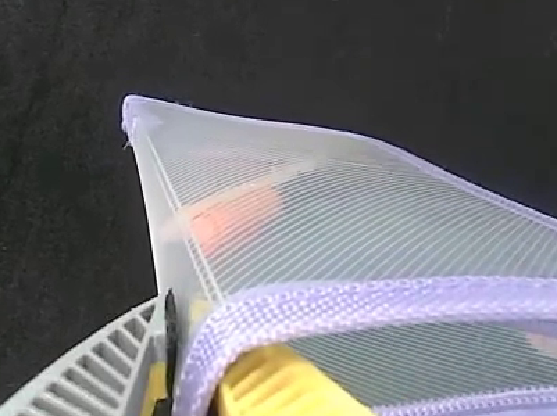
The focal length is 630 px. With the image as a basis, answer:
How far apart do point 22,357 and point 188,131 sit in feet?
0.369

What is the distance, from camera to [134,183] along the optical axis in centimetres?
26.8

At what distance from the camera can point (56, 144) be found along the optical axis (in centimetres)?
26.4

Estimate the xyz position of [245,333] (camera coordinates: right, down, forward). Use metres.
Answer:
(-0.006, 0.023, 0.113)

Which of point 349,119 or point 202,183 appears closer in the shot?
point 202,183

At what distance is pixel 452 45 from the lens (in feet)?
1.016

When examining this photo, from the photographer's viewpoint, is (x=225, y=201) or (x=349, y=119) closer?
(x=225, y=201)

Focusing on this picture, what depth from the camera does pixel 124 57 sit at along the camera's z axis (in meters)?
0.276

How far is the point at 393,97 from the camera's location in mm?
299

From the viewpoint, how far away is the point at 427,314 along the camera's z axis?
0.398 feet

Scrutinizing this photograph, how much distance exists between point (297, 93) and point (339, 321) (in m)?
0.188

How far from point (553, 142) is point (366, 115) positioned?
96 millimetres

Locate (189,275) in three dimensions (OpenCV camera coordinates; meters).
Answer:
(-0.021, 0.016, 0.145)

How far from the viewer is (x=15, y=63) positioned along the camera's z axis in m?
0.267

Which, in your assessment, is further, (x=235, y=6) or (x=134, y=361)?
(x=235, y=6)

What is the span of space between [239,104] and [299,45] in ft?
0.136

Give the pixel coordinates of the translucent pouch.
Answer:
[371, 229]

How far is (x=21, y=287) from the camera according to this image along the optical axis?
25.2cm
